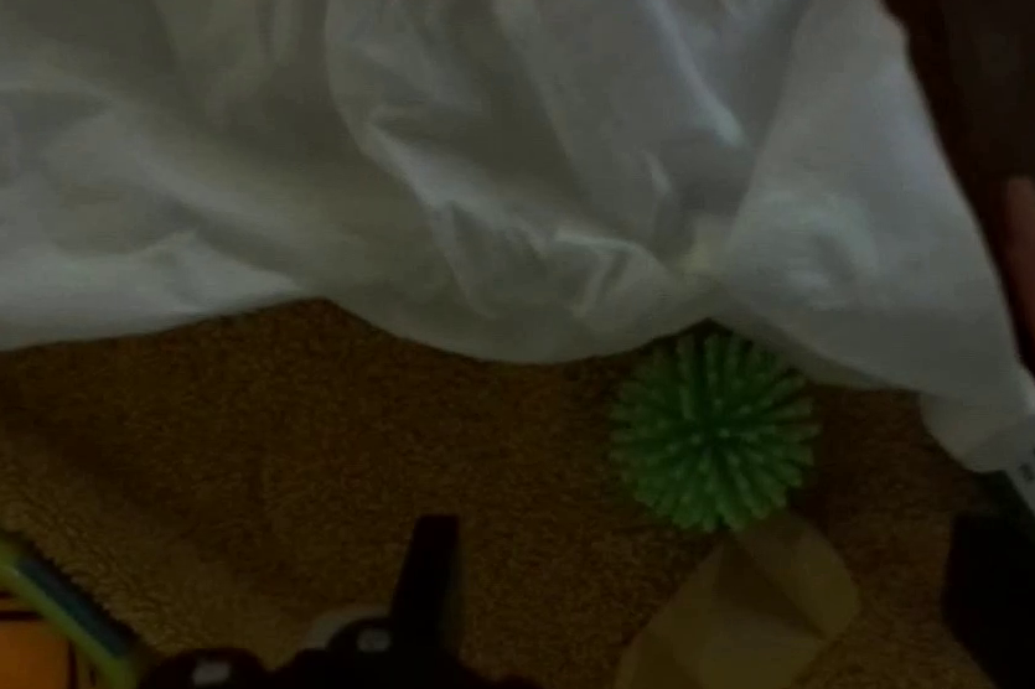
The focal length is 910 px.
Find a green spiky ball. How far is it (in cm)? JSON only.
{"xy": [717, 428], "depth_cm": 16.5}
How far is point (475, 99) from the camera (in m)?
0.116
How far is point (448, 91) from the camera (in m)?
0.116
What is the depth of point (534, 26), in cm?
11.3
